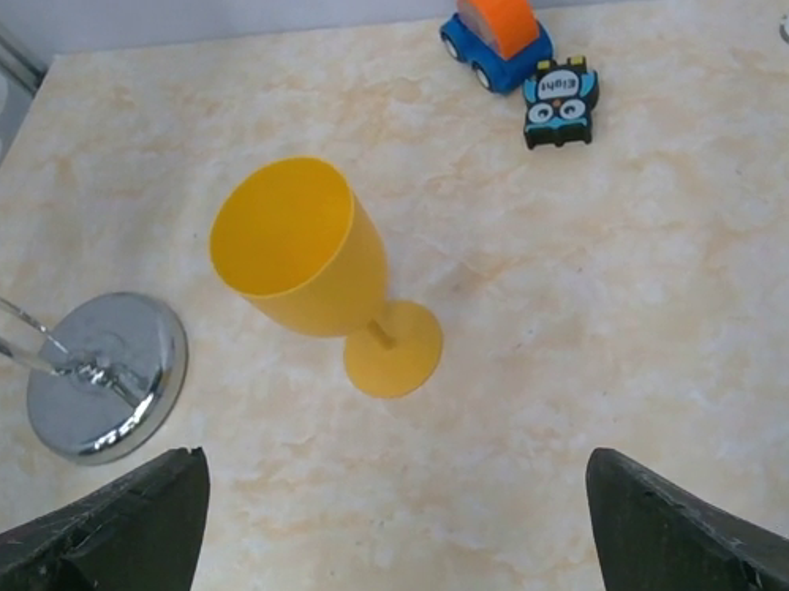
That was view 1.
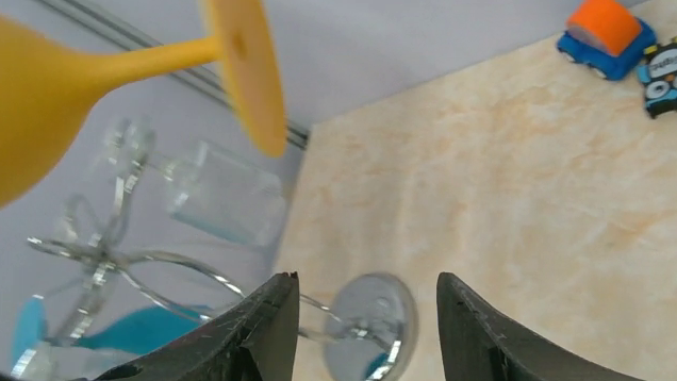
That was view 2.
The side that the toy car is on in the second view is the right.
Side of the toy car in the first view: right.
